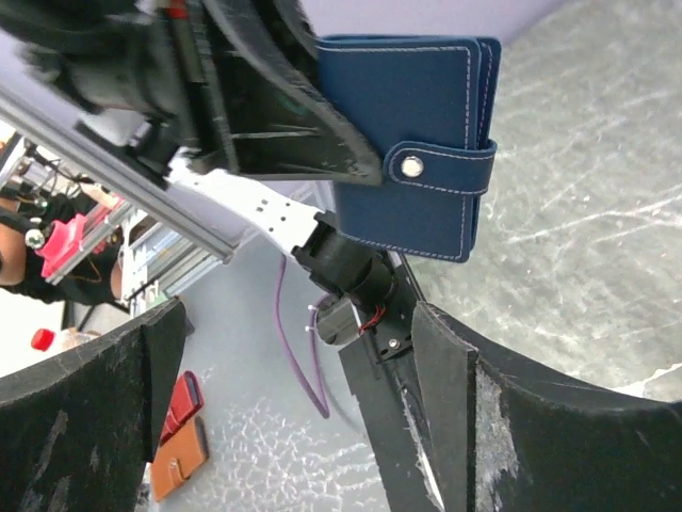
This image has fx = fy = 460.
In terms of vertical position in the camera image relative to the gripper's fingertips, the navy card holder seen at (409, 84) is further up.
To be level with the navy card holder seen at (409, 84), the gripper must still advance 93 millimeters.
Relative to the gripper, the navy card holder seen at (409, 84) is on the right.
